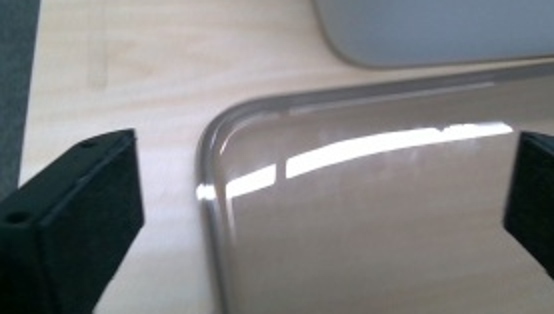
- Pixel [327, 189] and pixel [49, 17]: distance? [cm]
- 18.1 cm
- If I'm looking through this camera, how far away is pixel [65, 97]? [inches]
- 8.7 in
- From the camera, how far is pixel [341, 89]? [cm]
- 23.5 cm
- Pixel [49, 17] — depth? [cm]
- 24.5 cm
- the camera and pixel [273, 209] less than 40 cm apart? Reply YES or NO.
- YES
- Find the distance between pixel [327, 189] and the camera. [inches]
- 8.1 in
